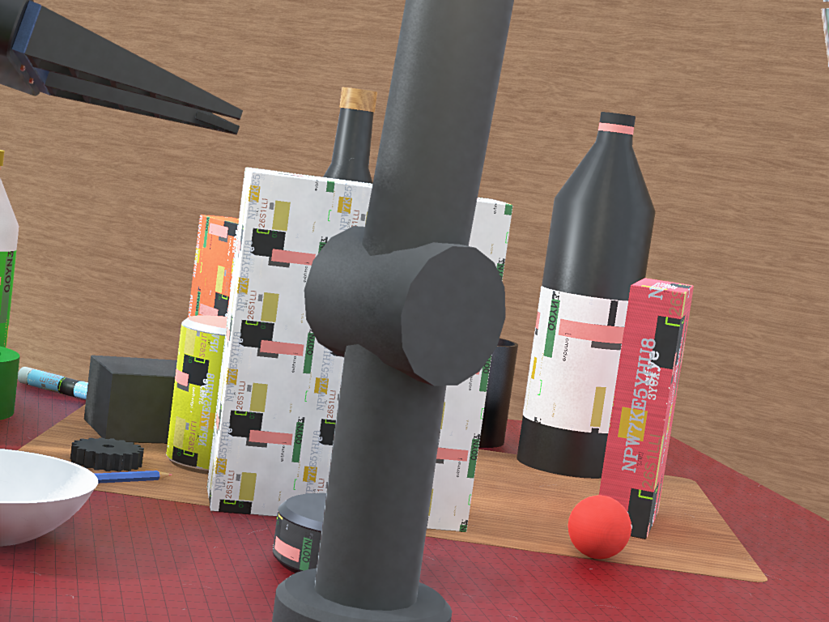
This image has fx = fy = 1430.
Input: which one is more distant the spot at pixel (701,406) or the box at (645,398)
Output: the spot at pixel (701,406)
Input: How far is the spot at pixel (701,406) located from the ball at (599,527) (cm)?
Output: 346.4 cm
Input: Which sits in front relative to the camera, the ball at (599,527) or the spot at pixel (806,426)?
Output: the ball at (599,527)
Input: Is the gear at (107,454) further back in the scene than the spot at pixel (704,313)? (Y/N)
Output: N
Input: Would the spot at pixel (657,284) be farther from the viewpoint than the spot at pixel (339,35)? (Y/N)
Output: N
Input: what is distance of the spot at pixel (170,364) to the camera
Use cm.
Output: 118.4 cm
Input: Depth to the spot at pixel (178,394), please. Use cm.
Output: 106.5 cm
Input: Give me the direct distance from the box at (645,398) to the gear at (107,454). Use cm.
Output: 39.0 cm
